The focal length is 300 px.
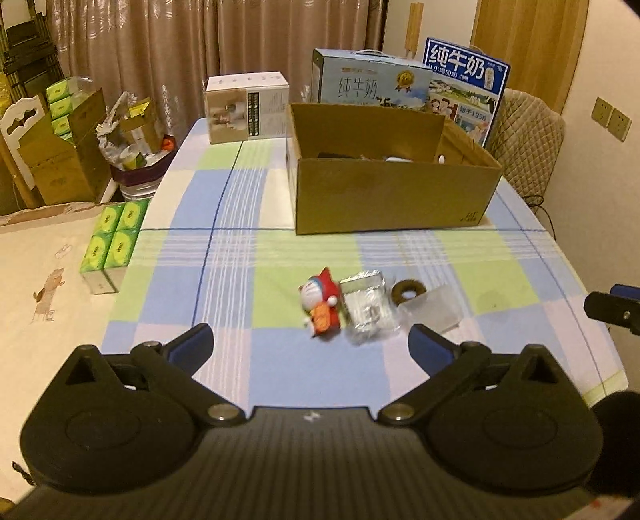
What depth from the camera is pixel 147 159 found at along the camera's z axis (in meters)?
0.975

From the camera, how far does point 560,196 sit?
826 mm

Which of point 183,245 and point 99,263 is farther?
point 99,263

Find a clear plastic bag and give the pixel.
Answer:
[434, 308]

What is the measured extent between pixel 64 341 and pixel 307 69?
5.100ft

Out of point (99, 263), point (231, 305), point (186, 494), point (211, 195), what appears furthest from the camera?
point (99, 263)

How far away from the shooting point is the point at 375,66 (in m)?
0.555

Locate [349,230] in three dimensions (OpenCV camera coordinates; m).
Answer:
(0.056, -0.037, 0.448)

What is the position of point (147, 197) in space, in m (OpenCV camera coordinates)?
(-0.645, -0.226, 1.032)

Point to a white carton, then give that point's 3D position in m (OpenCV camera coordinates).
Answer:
(247, 106), at (-0.139, -0.317, 0.575)

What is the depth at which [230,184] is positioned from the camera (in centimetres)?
51.9

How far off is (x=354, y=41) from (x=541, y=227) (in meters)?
1.238

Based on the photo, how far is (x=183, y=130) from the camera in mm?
1488

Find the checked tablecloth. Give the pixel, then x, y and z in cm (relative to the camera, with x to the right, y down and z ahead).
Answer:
(240, 256), at (-9.9, 0.2, 40.6)

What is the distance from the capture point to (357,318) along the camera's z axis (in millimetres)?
321

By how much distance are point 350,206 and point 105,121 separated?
1.034m

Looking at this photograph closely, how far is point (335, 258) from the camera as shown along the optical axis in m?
0.416

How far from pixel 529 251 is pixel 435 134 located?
1.006 feet

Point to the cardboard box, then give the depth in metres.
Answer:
(392, 196), 0.407 metres

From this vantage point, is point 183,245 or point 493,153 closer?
point 183,245

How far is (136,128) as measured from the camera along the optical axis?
0.888 meters
